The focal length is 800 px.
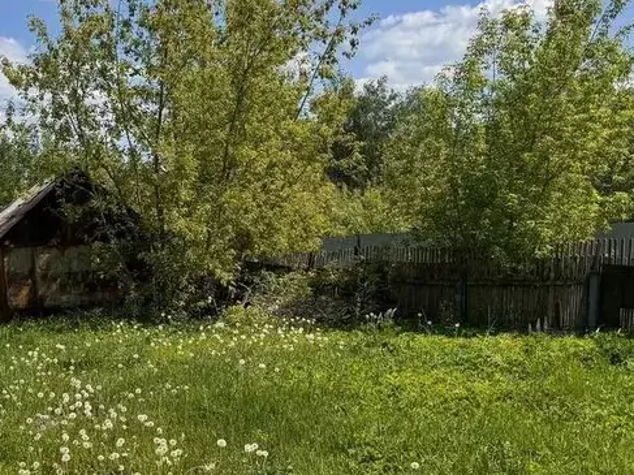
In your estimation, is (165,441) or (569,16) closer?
(165,441)

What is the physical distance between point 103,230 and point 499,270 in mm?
8963

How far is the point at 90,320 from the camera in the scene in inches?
656

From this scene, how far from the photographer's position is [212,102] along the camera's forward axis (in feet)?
57.2

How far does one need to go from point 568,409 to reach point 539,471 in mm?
2409

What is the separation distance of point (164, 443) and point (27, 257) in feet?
43.5

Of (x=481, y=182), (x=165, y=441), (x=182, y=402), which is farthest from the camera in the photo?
(x=481, y=182)

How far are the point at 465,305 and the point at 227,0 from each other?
8423 mm

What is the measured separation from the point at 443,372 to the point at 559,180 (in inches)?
259

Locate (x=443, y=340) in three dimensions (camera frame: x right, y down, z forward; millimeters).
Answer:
(2029, 1705, 13506)

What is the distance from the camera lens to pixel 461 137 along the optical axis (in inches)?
651

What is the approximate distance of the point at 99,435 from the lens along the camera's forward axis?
7248 millimetres

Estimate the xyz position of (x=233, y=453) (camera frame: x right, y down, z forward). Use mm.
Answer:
(-736, 1907, 6929)

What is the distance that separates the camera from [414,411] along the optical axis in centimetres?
852

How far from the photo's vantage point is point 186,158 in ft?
56.1

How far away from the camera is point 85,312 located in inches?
719

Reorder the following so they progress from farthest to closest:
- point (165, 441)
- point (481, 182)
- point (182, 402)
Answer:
point (481, 182) > point (182, 402) > point (165, 441)

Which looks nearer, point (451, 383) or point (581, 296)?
point (451, 383)

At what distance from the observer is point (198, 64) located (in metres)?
17.9

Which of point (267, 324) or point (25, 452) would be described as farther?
point (267, 324)

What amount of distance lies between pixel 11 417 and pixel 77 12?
12.0m

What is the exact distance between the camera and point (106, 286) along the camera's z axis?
64.4 feet

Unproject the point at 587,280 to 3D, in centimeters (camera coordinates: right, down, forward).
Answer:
(507, 85, 1613)
